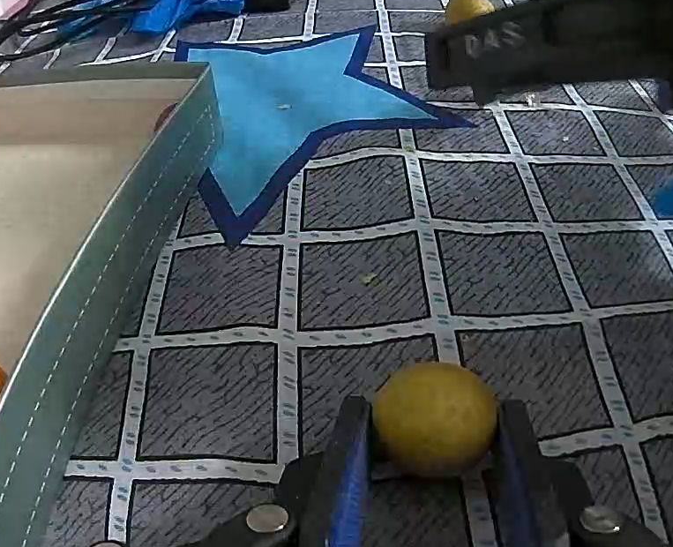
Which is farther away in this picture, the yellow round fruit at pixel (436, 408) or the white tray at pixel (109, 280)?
The white tray
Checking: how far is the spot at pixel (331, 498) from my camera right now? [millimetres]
Roughly 85 mm
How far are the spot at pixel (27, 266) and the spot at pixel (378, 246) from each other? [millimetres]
Roughly 122 mm
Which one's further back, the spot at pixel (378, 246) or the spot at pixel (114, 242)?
The spot at pixel (378, 246)
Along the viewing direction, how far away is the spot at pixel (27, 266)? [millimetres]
Roughly 167 mm
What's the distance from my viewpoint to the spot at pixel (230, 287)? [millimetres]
Roughly 160 mm
